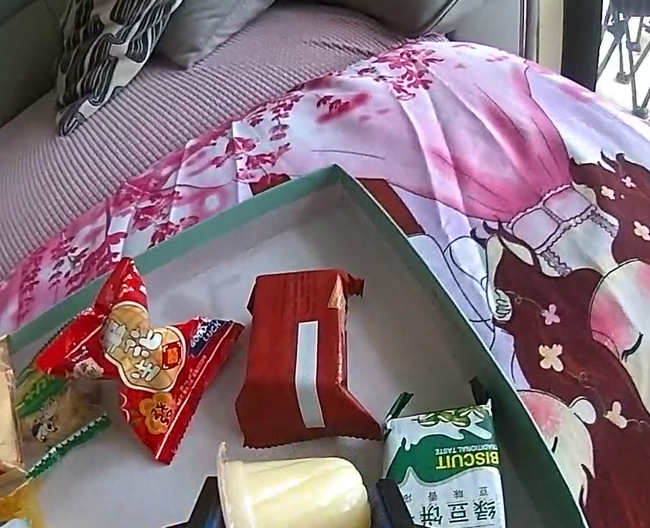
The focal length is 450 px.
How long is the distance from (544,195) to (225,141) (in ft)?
0.778

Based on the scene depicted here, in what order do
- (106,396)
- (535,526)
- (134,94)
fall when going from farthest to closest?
(134,94) > (106,396) > (535,526)

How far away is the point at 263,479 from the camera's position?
0.332 feet

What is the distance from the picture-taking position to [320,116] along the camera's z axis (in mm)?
339

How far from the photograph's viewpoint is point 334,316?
0.181 m

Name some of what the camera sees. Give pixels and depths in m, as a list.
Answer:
- yellow jelly cup (295, 518): 0.094 m
- teal-rimmed tray (462, 329): 0.167 m
- green biscuit packet (454, 485): 0.126 m

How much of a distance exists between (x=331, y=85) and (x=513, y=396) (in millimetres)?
303

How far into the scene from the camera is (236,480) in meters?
0.100

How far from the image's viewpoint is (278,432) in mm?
169

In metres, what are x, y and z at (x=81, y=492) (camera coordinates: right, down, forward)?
(-0.121, 0.107, 0.175)

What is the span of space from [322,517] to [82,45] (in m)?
0.536

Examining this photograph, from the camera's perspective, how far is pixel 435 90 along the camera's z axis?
1.091 feet

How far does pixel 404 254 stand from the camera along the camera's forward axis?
0.204m

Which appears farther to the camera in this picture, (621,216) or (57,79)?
(57,79)

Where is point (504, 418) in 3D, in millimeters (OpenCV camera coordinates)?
(66, 53, 145)

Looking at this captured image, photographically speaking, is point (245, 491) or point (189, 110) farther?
point (189, 110)

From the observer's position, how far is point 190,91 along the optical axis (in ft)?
1.384

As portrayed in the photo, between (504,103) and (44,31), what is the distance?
804mm
